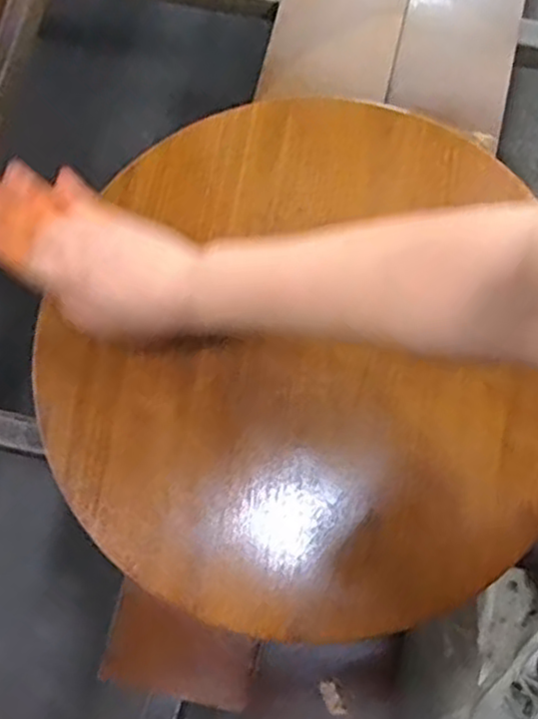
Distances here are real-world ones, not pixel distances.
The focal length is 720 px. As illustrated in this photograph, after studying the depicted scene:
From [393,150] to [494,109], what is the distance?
19.7cm

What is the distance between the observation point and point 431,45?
2.288 ft

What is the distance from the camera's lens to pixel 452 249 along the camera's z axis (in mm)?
374

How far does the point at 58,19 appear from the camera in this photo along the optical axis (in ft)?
3.368

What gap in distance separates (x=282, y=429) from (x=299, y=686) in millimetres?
217

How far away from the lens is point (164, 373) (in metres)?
0.533

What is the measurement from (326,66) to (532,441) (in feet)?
1.355

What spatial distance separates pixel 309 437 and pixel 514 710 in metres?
0.892

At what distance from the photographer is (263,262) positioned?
44.5cm

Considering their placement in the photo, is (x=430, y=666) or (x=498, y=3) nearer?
(x=498, y=3)

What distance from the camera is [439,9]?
69.6 cm

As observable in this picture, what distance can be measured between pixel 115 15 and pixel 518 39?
0.584m

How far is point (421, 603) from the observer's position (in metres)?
0.491

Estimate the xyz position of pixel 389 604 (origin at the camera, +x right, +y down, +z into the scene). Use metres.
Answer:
(0.084, 0.171, 0.491)

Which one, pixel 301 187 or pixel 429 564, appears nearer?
pixel 429 564

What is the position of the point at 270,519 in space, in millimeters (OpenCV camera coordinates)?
(1, 115, 509)

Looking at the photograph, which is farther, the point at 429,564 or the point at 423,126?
the point at 423,126

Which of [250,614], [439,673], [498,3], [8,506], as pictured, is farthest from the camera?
[8,506]

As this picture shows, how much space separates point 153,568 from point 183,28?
82.3 cm

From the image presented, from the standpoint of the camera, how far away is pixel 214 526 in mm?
507

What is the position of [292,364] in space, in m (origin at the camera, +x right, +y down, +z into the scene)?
(0.017, 0.004, 0.528)

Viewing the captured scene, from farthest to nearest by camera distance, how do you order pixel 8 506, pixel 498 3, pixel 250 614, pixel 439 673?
pixel 8 506 → pixel 439 673 → pixel 498 3 → pixel 250 614

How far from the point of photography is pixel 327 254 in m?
0.421
